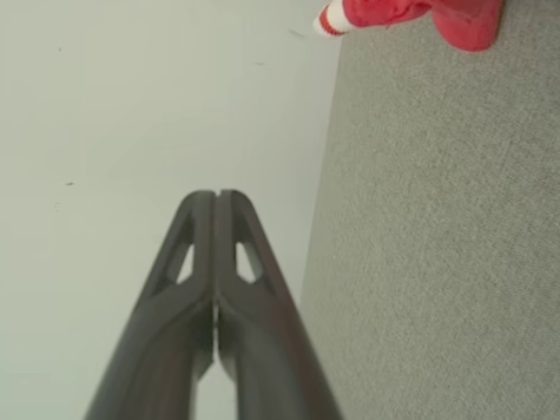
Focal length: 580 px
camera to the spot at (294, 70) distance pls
56.1 cm.
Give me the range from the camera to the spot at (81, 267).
61.1 cm.
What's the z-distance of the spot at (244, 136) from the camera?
58.4 cm.
